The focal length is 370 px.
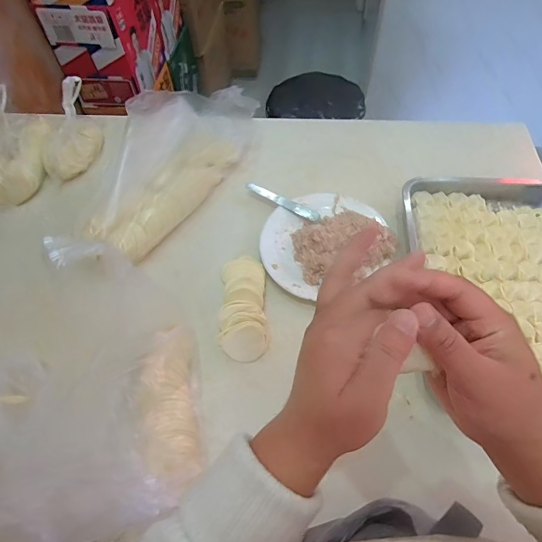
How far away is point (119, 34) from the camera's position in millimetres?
1010

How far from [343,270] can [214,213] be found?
47.2 cm

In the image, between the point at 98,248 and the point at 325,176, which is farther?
the point at 325,176

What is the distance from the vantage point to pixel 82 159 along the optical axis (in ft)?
2.572

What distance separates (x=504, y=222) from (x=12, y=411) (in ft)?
2.594

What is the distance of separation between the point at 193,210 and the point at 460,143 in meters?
0.547

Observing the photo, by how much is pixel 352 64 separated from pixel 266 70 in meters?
0.516

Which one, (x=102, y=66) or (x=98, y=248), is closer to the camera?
(x=98, y=248)

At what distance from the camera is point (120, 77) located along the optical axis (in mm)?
1134

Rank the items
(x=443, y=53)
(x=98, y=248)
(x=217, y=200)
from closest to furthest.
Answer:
(x=98, y=248), (x=217, y=200), (x=443, y=53)

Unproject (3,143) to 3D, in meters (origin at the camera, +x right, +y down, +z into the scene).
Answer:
(-0.543, -0.259, 0.758)

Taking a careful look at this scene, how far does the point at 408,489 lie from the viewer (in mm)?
467

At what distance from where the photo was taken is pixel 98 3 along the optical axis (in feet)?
3.100

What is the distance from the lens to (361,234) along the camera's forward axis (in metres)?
0.263

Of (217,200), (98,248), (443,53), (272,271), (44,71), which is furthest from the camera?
(443,53)

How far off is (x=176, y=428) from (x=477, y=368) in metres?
0.380

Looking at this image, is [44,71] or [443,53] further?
[443,53]

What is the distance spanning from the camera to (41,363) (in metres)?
0.519

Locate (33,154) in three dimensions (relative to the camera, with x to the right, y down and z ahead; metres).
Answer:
(-0.485, -0.238, 0.762)

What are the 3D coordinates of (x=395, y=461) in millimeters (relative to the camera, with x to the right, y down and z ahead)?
(161, 246, 482)

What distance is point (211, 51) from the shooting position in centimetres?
180.3

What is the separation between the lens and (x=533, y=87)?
5.187 ft

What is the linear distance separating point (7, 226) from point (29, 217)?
0.043 meters
